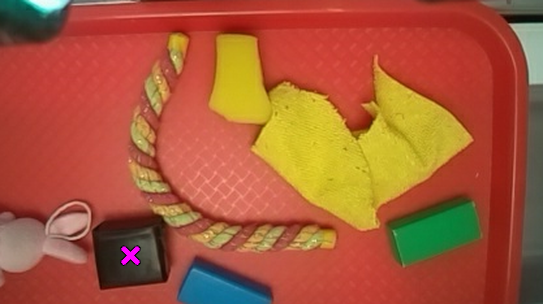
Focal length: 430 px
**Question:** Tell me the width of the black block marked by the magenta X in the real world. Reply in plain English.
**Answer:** The black block marked by the magenta X: about 1.9 inches.

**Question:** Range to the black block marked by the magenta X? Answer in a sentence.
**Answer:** It's about 11.2 inches away.

